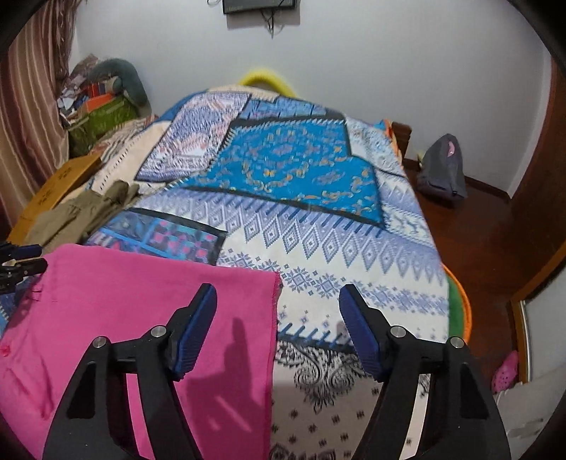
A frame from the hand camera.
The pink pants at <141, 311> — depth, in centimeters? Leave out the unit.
15.5

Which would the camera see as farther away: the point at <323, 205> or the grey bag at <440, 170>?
grey bag at <440, 170>

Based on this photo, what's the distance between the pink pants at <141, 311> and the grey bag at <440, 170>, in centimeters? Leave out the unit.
139.5

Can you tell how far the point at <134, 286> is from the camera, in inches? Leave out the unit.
6.6

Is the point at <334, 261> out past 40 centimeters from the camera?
nope

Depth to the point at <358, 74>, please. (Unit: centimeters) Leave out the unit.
94.5

